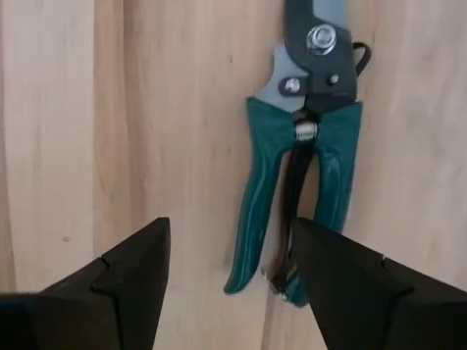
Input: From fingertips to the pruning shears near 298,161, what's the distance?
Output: approx 56 mm
